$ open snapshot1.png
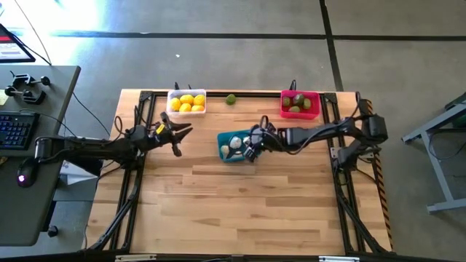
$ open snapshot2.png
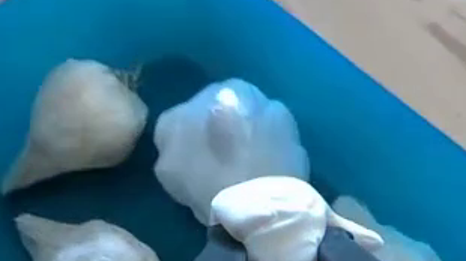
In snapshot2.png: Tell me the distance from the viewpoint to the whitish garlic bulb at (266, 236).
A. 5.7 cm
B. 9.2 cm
B. 9.2 cm
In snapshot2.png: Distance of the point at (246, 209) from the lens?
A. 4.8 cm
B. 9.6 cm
B. 9.6 cm
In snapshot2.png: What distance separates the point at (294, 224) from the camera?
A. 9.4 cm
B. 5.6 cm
A. 9.4 cm
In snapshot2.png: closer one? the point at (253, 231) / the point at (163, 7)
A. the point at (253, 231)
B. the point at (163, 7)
A. the point at (253, 231)
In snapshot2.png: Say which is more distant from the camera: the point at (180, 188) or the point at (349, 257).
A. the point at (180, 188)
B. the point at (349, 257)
A. the point at (180, 188)
